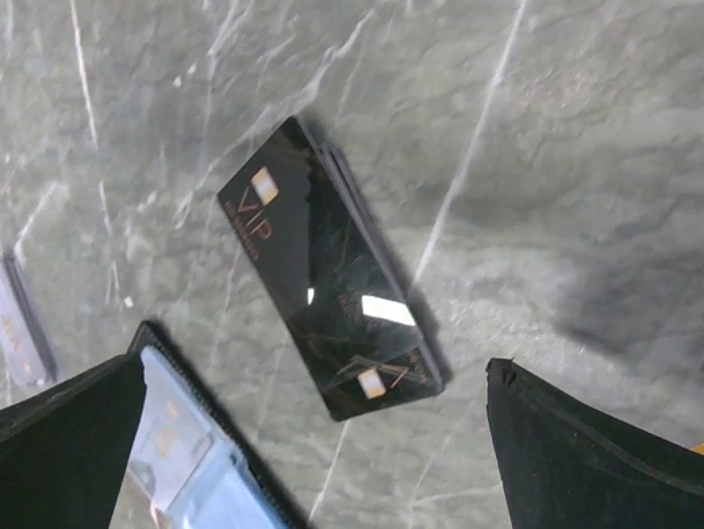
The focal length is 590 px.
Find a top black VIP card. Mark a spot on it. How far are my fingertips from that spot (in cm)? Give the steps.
Where the fingertips would meet: pixel (310, 370), depth: about 14.9 cm
Top black VIP card: pixel (292, 207), depth: about 20.3 cm
Ahead = object depth - fingertip depth = 20.3 - 14.9 = 5.4 cm
Right of the fingertips: about -0.8 cm
Down from the fingertips: about -4.9 cm
Distance = sqrt(ahead^2 + right^2 + down^2) = sqrt(5.4^2 + (-0.8)^2 + (-4.9)^2) = 7.3 cm
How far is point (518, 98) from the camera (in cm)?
15.0
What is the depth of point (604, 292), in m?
0.151
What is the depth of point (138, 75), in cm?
24.5
